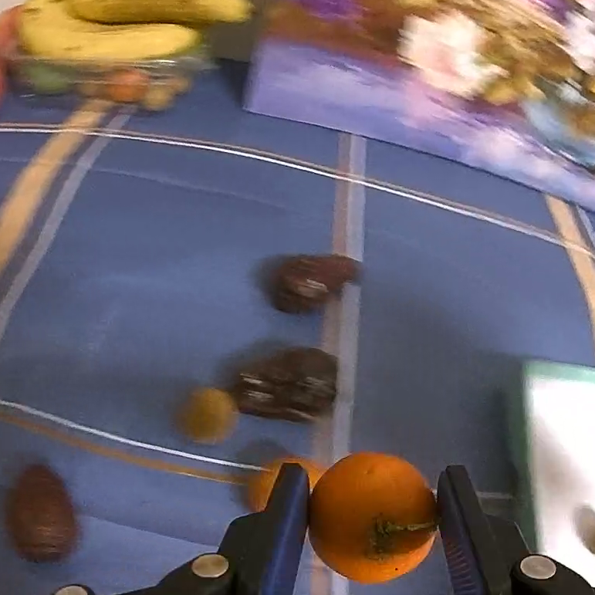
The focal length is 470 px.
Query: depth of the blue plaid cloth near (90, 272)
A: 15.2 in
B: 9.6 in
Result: B
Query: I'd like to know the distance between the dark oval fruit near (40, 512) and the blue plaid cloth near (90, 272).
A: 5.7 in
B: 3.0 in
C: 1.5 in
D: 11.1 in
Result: A
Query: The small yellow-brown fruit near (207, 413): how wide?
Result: 1.0 in.
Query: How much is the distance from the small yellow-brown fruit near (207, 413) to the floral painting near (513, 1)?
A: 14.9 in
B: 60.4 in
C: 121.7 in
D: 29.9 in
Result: A
